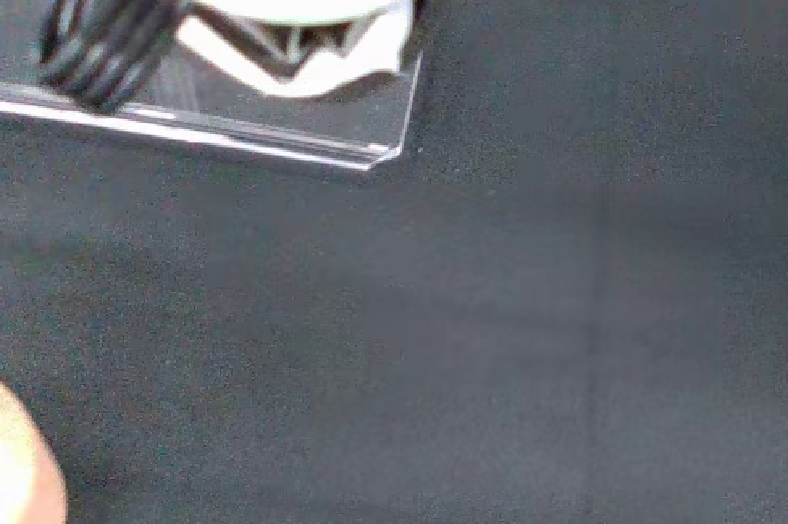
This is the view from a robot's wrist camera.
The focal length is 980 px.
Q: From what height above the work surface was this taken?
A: 10.8 inches.
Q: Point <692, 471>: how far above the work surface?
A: 0.0 inches.
